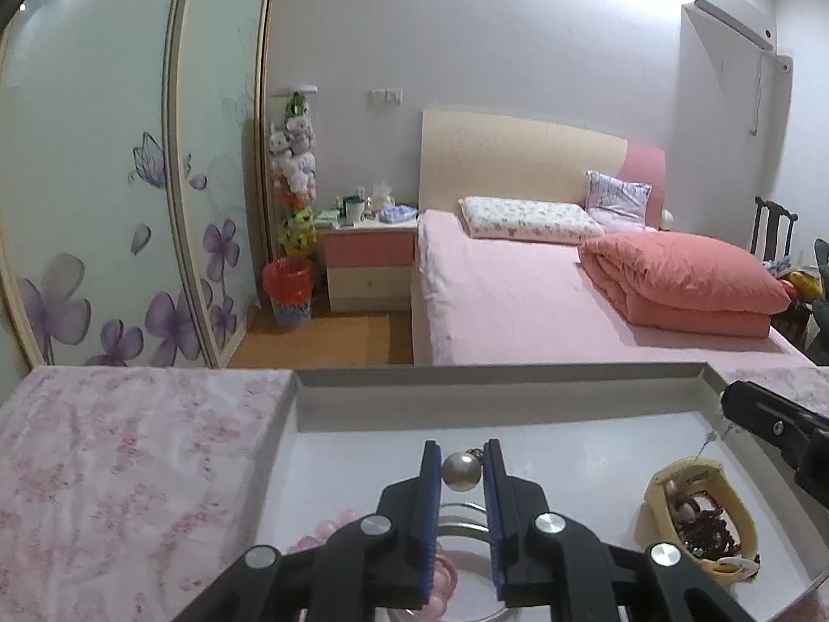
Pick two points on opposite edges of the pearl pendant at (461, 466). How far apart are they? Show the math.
Actual size: about 1.4 cm
Edges: (461, 451), (461, 492)
Size in pixels = 492 - 451 = 41 px
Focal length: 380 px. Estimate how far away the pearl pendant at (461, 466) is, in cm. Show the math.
Depth = focal length * actual size / size in pixels = 380 * 1.4 / 41 = 13.0 cm
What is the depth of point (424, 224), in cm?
170.7
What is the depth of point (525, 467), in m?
0.22
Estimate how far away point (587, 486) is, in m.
0.21
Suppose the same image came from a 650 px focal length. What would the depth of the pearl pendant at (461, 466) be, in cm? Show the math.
Depth = focal length * actual size / size in pixels = 650 * 1.4 / 41 = 22.2 cm
